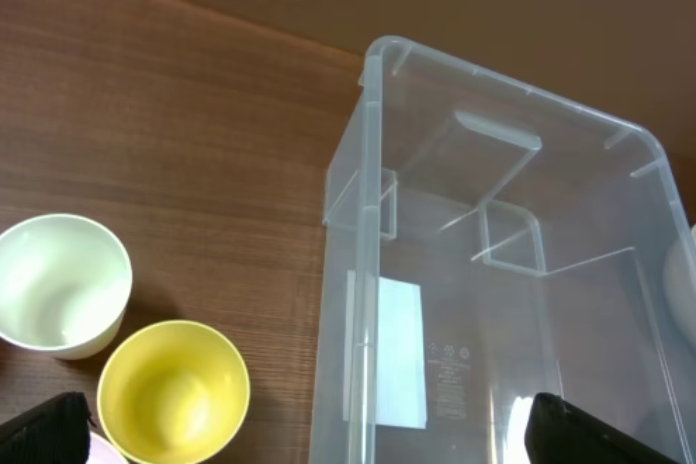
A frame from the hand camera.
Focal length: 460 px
[INFO] the yellow cup near 173,391 left/right from fingers: 3.7 in to the left.
[INFO] the container near 508,220 lateral offset from the jaws: 8.1 in to the right.
[INFO] the container near 508,220 offset from the fingertips along pointing direction: 14.7 in.
